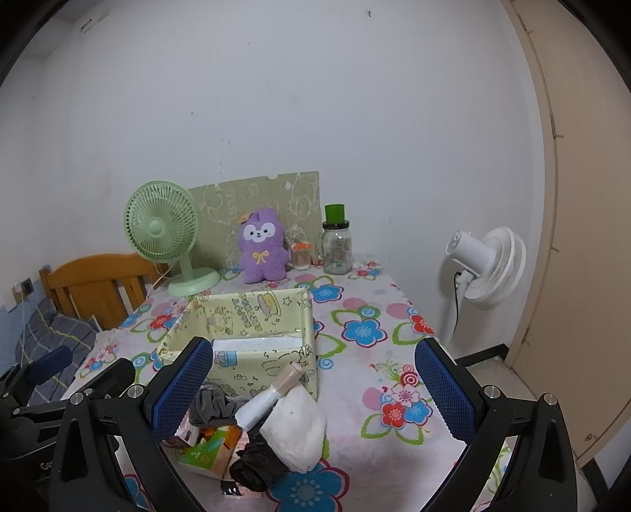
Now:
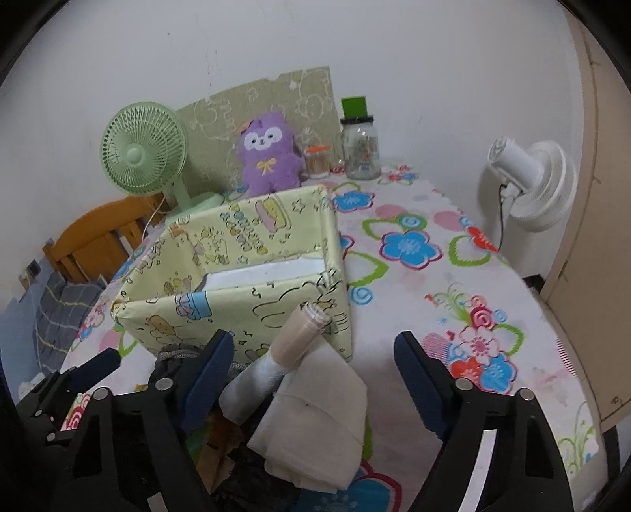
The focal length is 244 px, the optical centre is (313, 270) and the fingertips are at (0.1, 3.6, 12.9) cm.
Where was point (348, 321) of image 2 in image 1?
[315, 375]
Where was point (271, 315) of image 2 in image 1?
[272, 368]
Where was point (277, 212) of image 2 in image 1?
[272, 303]
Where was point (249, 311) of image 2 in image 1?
[259, 364]
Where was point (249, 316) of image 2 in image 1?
[258, 367]
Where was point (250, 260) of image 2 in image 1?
[249, 333]
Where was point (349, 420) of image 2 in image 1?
[315, 428]
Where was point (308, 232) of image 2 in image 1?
[292, 319]
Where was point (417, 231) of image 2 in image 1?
[371, 320]
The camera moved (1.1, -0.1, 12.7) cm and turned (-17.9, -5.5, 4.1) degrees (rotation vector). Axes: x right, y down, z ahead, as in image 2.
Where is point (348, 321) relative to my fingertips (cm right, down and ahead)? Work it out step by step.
Same point in image 1: (315, 375)
Lens distortion: too large to triangulate
Estimated depth ≈ 15.9 cm
Right of the camera = (x - centre x) × depth / focal length = (348 - 313) × 15.9 / 244 = 2.3 cm
Down from the camera = (y - centre y) × depth / focal length = (321 - 270) × 15.9 / 244 = 3.3 cm
Offset = (right, down, depth) - fingertips = (2.3, 3.3, 15.9) - (0.1, 3.6, 12.9) = (2.2, -0.3, 3.0) cm
If I closed now, would that point be between the fingertips? no
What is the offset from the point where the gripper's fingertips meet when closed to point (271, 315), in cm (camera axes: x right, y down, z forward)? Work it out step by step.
Same point in image 1: (272, 368)
Lens distortion: too large to triangulate
Estimated depth ≈ 14.7 cm
Right of the camera = (x - centre x) × depth / focal length = (271 - 313) × 14.7 / 244 = -2.5 cm
Down from the camera = (y - centre y) × depth / focal length = (315 - 270) × 14.7 / 244 = 2.7 cm
Offset = (right, down, depth) - fingertips = (-2.5, 2.7, 14.7) - (0.1, 3.6, 12.9) = (-2.6, -0.9, 1.8) cm
If I closed now, would that point be between the fingertips? no
